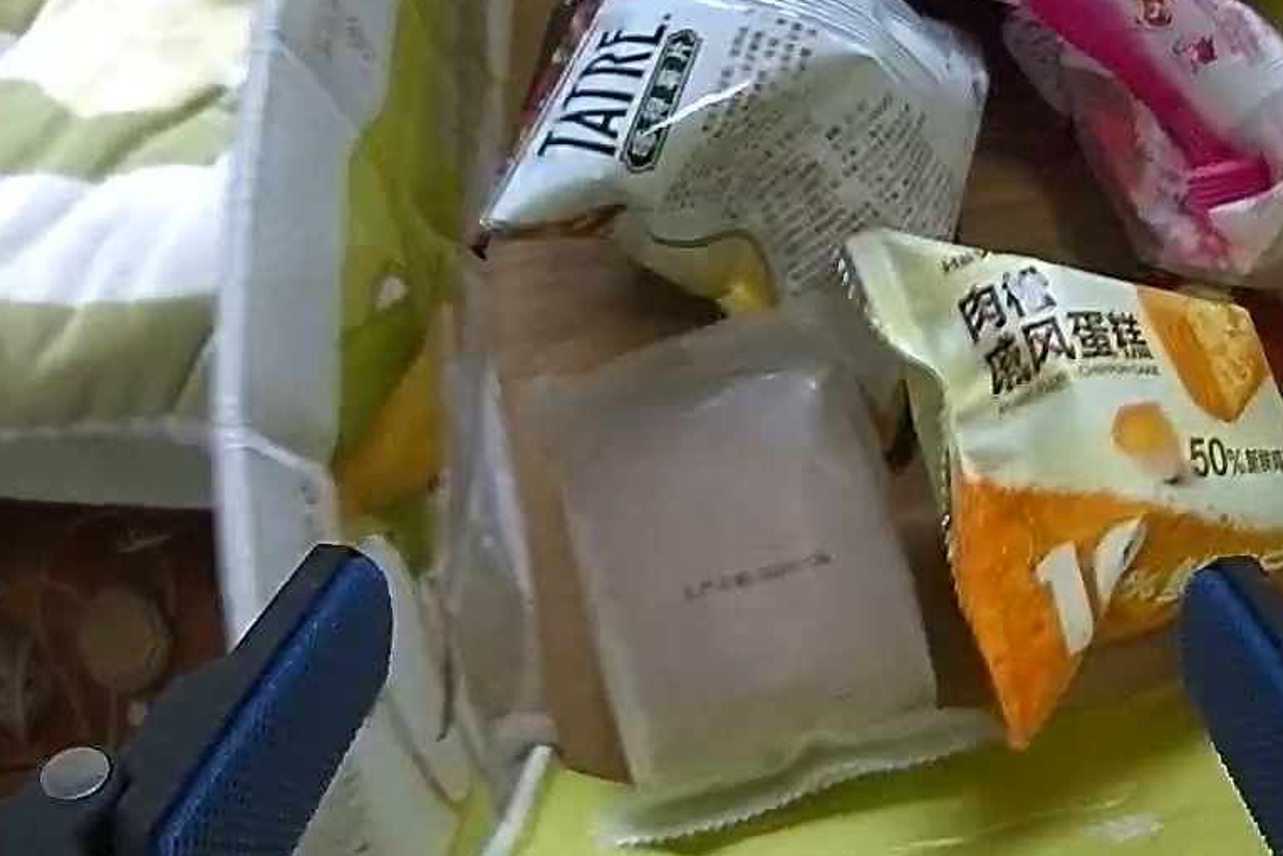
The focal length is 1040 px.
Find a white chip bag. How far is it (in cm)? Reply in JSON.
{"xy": [757, 93], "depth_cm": 19.9}
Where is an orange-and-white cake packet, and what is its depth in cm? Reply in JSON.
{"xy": [1109, 462], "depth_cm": 17.9}
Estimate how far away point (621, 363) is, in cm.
22.3
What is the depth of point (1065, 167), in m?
0.28
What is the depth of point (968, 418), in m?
0.18
